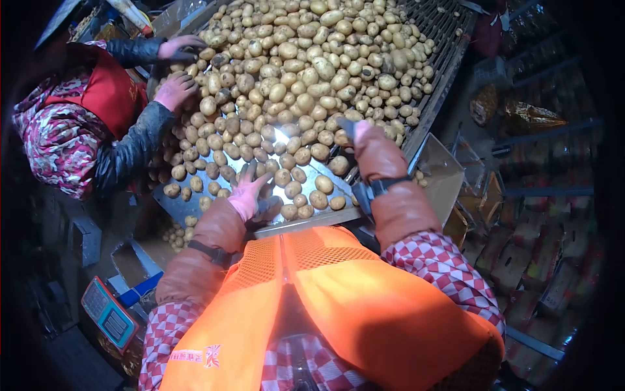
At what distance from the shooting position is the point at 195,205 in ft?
1.829

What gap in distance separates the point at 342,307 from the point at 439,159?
2.327 feet

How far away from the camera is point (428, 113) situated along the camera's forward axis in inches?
21.63

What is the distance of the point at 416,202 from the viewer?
0.316 metres

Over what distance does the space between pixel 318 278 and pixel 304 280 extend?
0.65 inches

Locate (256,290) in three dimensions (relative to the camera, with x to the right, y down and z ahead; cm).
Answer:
(-6.2, 12.7, 22.3)

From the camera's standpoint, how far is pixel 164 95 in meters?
0.389

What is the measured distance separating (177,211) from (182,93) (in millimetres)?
368

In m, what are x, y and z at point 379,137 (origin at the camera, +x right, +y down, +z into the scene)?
(0.153, -0.105, 0.386)

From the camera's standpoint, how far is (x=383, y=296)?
171 mm

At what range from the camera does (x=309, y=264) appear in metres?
0.252

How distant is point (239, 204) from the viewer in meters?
0.440

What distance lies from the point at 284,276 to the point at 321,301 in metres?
0.066

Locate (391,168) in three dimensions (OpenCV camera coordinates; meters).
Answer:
(0.167, -0.039, 0.364)

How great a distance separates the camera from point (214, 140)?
526 millimetres

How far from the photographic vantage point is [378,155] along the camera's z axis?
37.7 centimetres
